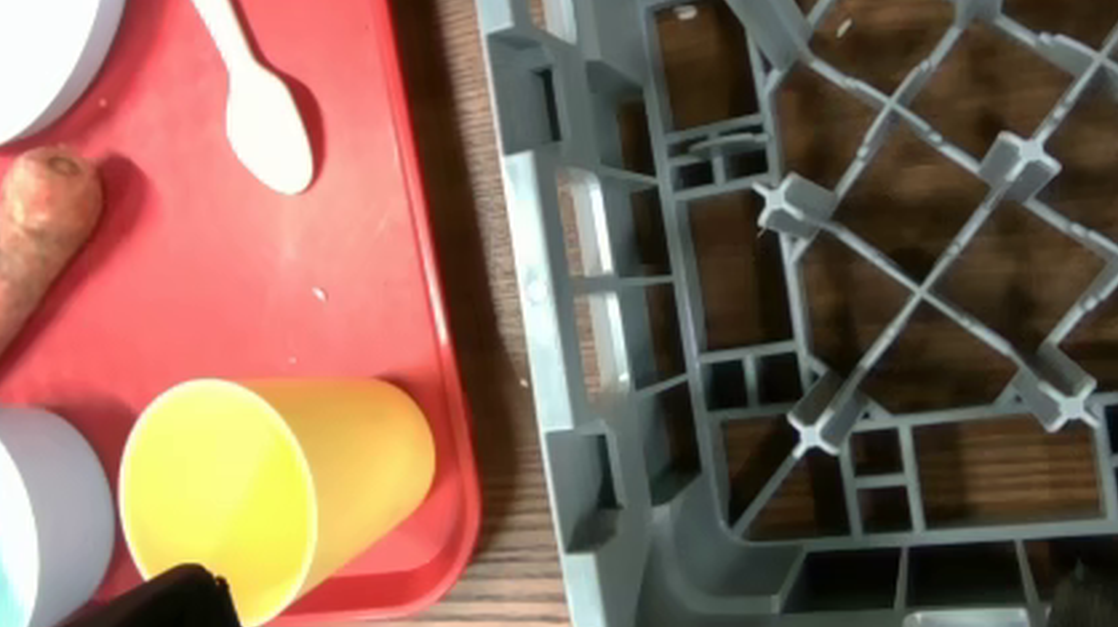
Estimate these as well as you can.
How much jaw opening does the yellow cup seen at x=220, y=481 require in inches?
3.6 inches
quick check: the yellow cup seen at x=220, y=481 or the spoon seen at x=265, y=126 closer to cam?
the yellow cup
